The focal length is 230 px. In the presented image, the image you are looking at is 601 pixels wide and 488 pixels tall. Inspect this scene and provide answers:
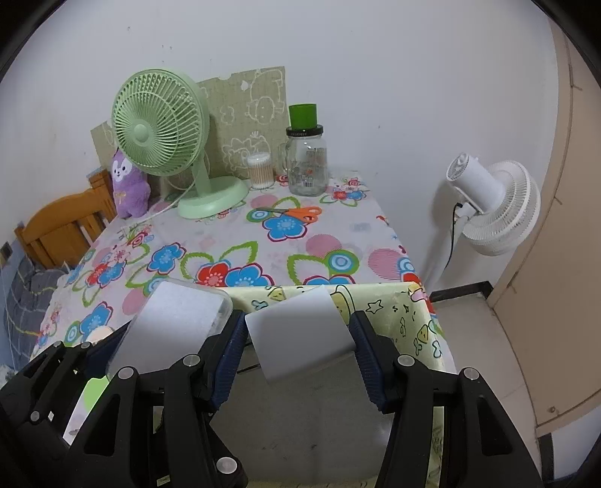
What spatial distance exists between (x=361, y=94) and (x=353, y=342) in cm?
56.7

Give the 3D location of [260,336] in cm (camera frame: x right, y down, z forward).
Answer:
(-1.8, 3.7, 10.3)

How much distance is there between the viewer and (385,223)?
1.246 feet

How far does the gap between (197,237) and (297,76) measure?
1.385ft

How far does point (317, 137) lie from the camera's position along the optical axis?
39.1 centimetres

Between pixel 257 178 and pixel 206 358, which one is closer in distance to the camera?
pixel 206 358

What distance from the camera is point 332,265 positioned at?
315mm

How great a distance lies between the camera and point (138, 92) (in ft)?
0.769

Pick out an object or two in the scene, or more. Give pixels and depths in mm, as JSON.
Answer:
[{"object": "yellow cartoon-print fabric bin", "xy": [394, 300], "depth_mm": 166}, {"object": "lidded box", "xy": [177, 323], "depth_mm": 114}]

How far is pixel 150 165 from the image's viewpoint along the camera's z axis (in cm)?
34.0

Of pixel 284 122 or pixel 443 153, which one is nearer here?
pixel 284 122

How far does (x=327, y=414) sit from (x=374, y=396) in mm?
128

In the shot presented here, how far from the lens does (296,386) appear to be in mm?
190

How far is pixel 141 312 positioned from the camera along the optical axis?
117 millimetres

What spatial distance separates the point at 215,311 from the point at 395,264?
25.9 cm

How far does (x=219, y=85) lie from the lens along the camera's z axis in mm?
411

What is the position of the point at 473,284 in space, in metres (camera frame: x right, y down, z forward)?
(0.966, 0.149, 1.007)

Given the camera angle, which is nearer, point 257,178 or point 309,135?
point 309,135
